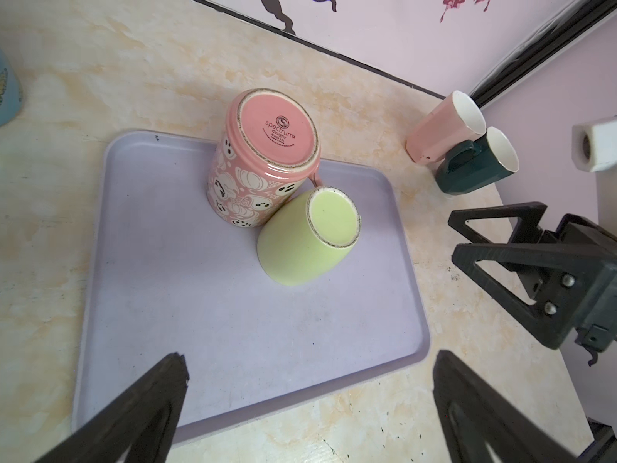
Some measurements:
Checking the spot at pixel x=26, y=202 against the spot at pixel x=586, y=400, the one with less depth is the spot at pixel x=26, y=202.
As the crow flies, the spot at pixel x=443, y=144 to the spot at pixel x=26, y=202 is 53.6 cm.
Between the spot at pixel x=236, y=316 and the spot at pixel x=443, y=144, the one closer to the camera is the spot at pixel x=236, y=316.
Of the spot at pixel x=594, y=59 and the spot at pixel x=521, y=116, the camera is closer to the spot at pixel x=594, y=59.
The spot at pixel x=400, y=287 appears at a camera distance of 38.0 cm.
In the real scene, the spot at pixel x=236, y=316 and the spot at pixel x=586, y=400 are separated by 74.9 cm, point to point.
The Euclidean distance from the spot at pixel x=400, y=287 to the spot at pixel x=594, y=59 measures 65.0 cm.
